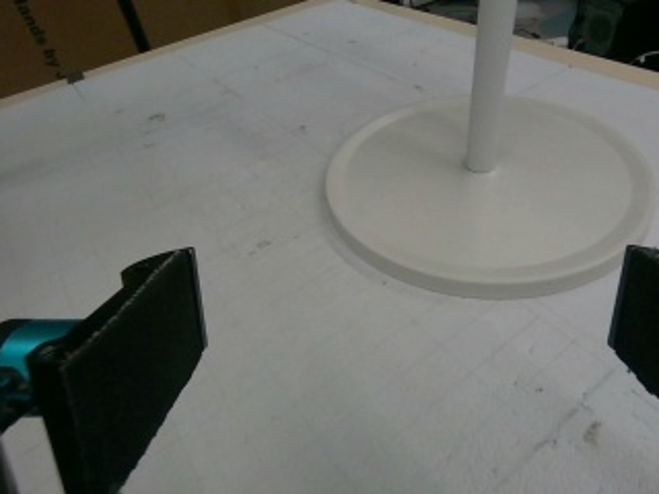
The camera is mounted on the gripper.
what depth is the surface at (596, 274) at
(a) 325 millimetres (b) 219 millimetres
(b)
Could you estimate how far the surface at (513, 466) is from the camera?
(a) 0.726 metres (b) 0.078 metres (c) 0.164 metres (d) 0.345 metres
(c)
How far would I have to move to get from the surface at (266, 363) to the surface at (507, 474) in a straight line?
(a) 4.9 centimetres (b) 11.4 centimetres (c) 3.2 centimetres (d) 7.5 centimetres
(b)
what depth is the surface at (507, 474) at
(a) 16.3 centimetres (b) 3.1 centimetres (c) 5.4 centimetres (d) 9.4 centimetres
(a)
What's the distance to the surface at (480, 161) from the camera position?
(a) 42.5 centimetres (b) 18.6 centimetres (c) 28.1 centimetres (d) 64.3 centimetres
(c)
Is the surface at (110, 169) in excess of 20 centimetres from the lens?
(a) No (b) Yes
(b)
